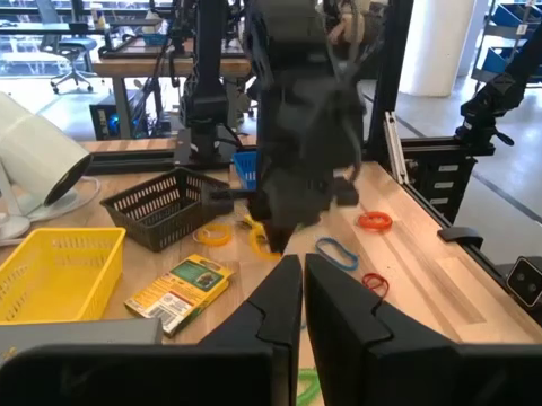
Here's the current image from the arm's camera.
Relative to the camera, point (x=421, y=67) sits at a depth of 382.4 cm.
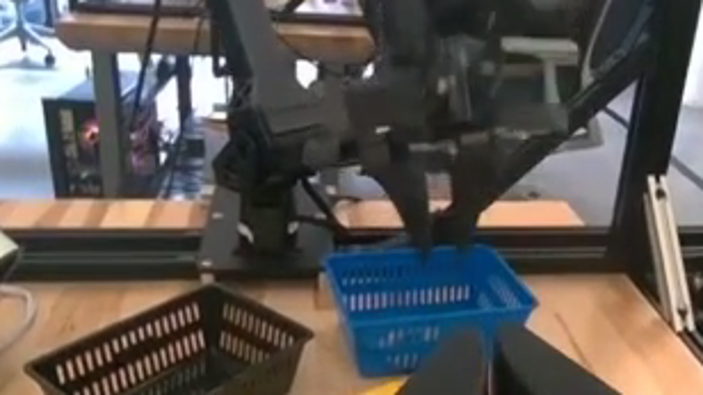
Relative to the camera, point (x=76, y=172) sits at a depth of 256.5 cm.
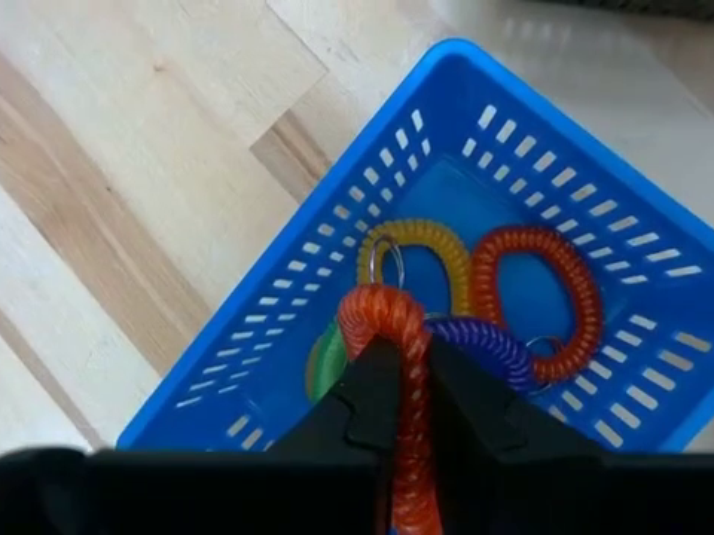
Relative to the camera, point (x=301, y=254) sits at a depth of 14.0 cm.
